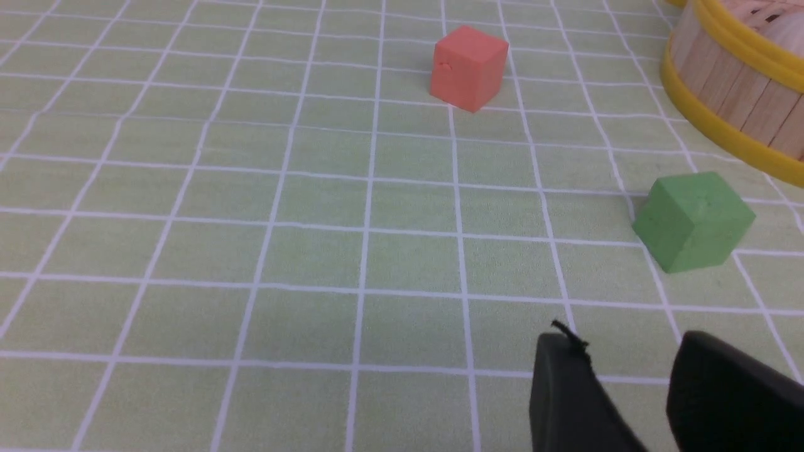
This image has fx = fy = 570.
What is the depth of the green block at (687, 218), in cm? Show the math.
Physical span ≈ 5.2 cm
Opposite edges: (655, 182), (725, 260)
Span in pixels = √((725 − 655)² + (260 − 182)²) = 105 px
Distance from the camera = focal length × physical span / span in pixels = 570 × 5.2 / 105 = 28.2 cm
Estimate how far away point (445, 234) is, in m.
0.289
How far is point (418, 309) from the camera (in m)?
0.254
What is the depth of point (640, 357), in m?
0.246
